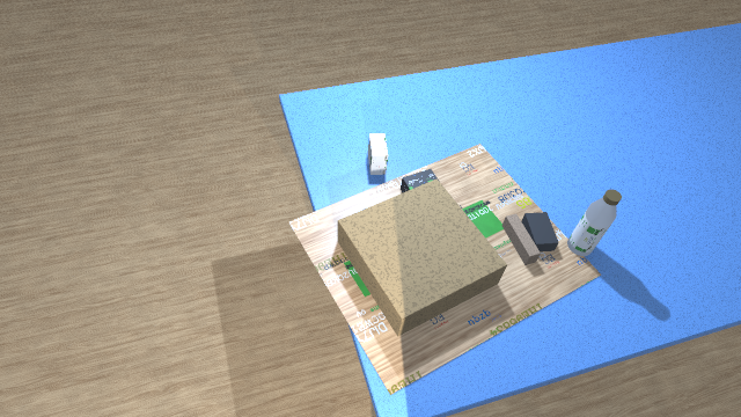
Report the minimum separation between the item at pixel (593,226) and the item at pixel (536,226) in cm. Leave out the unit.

3.5

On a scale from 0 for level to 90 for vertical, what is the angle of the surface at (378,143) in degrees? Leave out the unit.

1

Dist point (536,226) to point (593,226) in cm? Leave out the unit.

11.8

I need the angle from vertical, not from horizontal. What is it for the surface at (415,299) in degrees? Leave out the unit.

90

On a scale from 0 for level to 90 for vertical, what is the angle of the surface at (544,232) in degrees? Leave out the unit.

0

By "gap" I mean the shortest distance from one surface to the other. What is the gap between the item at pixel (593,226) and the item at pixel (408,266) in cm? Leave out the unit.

19.1

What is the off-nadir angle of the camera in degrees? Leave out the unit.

37

